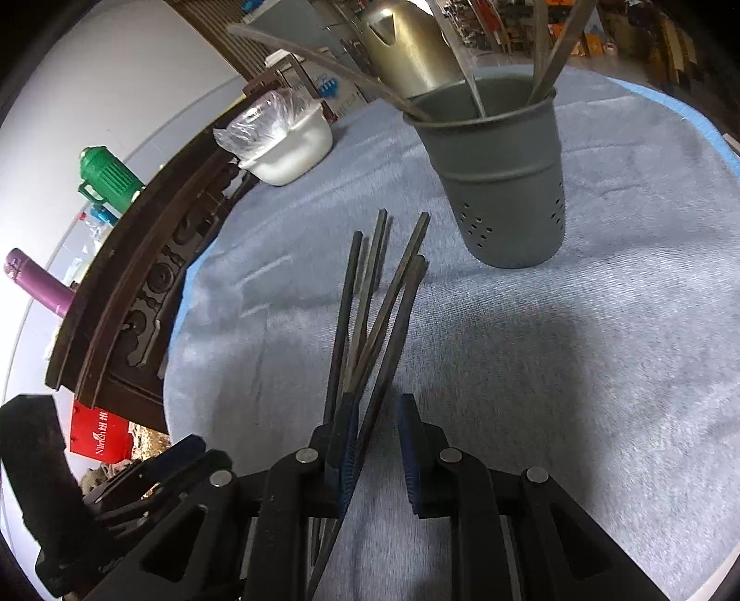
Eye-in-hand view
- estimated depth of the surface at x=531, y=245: 5 inches
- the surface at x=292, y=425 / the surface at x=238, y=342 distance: 5 inches
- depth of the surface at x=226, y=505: 2 inches
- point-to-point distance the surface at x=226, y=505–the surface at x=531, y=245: 7 inches
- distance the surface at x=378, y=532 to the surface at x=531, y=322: 6 inches
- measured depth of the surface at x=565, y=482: 4 inches
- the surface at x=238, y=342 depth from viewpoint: 11 inches
